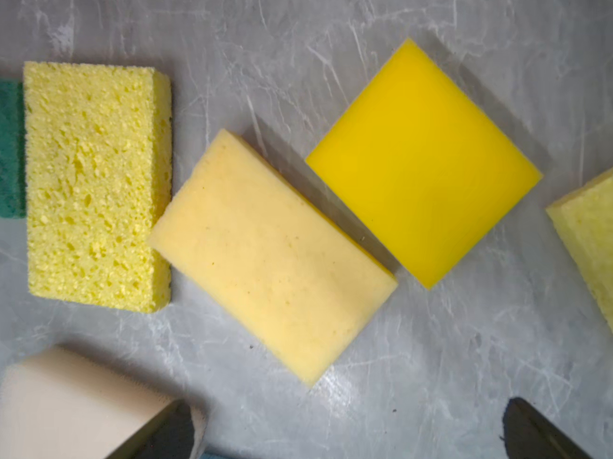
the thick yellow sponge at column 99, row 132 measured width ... 3.1 in
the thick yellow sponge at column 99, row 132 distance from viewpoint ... 6.7 in
